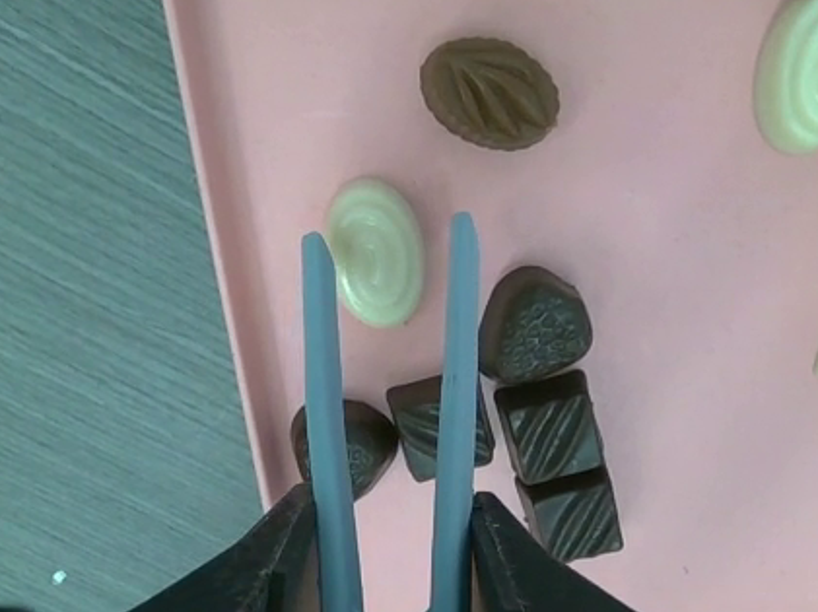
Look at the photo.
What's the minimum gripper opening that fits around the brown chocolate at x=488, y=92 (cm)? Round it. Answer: 3 cm
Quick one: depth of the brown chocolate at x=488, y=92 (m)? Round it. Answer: 0.18 m
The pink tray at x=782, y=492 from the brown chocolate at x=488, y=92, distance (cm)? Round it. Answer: 15 cm
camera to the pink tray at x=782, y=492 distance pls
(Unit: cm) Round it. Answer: 23 cm
